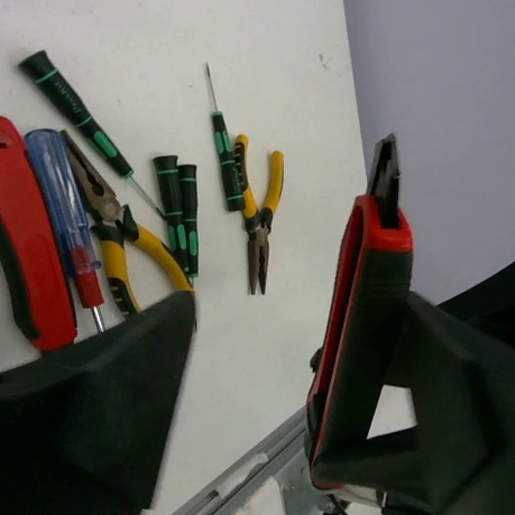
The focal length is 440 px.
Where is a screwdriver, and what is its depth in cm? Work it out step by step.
Location: (47, 155)
Endpoints: (55, 234), (88, 224)
Size in pixels = √((88 − 55)² + (234 − 224)²) = 34 px
Physical size ≈ 2.1 cm
Depth = focal length × physical size / size in pixels = 440 × 2.1 / 34 = 27.2 cm
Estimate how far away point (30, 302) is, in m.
0.258
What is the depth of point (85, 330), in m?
0.302
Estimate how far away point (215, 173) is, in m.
0.421
